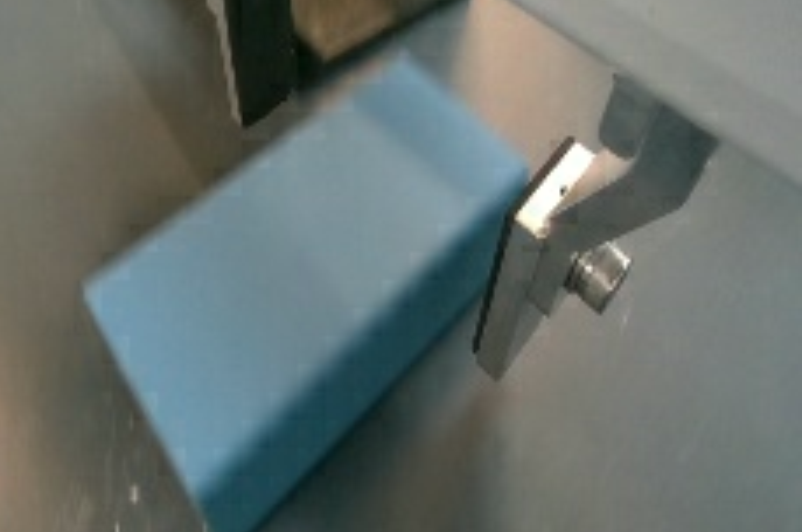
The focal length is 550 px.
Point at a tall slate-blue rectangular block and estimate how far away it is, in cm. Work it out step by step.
Location: (253, 327)
Edges: (152, 425), (464, 113)
Size in pixels = √((464 - 152)² + (425 - 113)²) = 441 px
Physical size ≈ 9.8 cm
Depth = focal length × physical size / size in pixels = 550 × 9.8 / 441 = 12.2 cm
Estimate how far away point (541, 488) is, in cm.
13.5
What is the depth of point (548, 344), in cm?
15.3
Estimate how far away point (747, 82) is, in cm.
5.7
